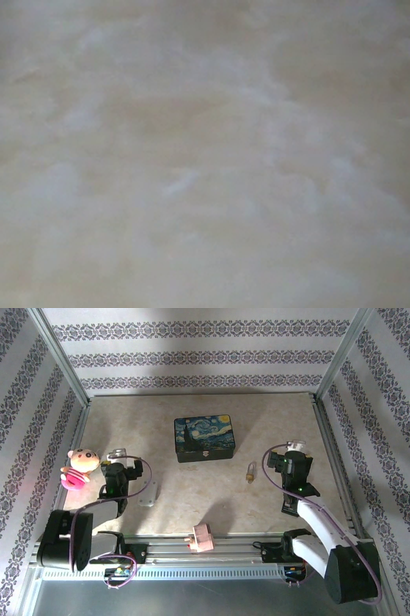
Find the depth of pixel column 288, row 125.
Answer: 0.265 meters
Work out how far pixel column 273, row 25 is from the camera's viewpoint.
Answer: 0.316 meters
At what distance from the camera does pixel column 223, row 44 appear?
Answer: 0.305 meters
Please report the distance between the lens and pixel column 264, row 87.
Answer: 0.283 meters
